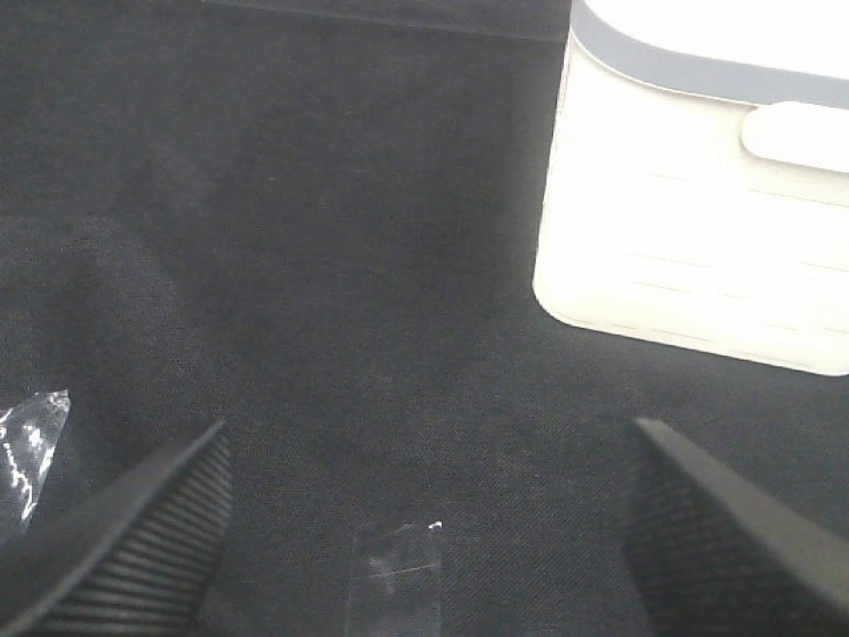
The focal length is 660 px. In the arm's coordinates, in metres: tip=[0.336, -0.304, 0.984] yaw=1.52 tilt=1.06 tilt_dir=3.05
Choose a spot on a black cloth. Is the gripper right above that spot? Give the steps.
Black cloth: at (293, 266)
Spot straight below the gripper: below the image
Offset right in the image ≈ -0.068 m
Offset up in the image ≈ 0.262 m
Image right, in the arm's axes = (cos(yaw), sin(yaw)) = (cos(1.52), sin(1.52)) = (0.051, 0.999)
Image up, in the arm's axes = (-sin(yaw), cos(yaw)) = (-0.999, 0.051)
Move = offset right × image right + offset up × image up = -0.068 × (0.051, 0.999) + 0.262 × (-0.999, 0.051) = (-0.265, -0.055) m
Goal = tip + move = (0.336, -0.304) + (-0.265, -0.055) = (0.071, -0.359) m
Length of the move = √((-0.265)² + (-0.055)²) = 0.271 m
Lined up (within 0.02 m)? 0.271 ≥ 0.02, so no
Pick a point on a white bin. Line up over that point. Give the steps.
White bin: at (690, 199)
Spot straight below the gripper: below the image
Offset right in the image ≈ 0.145 m
Offset up in the image ≈ 0.197 m
Image right, in the arm's axes = (cos(yaw), sin(yaw)) = (cos(1.52), sin(1.52)) = (0.051, 0.999)
Image up, in the arm's axes = (-sin(yaw), cos(yaw)) = (-0.999, 0.051)
Move = offset right × image right + offset up × image up = 0.145 × (0.051, 0.999) + 0.197 × (-0.999, 0.051) = (-0.189, 0.155) m
Goal = tip + move = (0.336, -0.304) + (-0.189, 0.155) = (0.147, -0.149) m
Length of the move = √((-0.189)² + 0.155²) = 0.244 m
Lined up before moving (within 0.02 m)? 0.244 ≥ 0.02, so no
